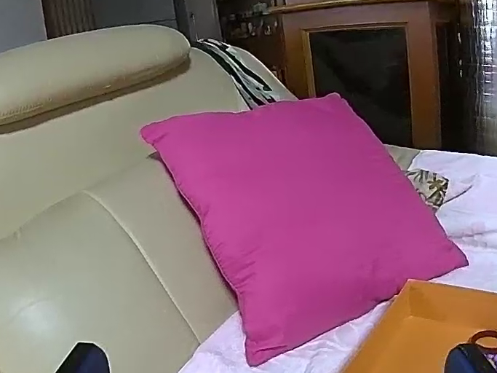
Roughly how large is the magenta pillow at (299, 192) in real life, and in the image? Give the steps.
True size: about 33.7 cm
Edges: (259, 107), (358, 315)
Size in the image = sqrt((358 - 259)^2 + (315 - 107)^2) = 230 px
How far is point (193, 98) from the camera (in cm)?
85.5
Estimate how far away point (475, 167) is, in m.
0.841
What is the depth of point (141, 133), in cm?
65.1
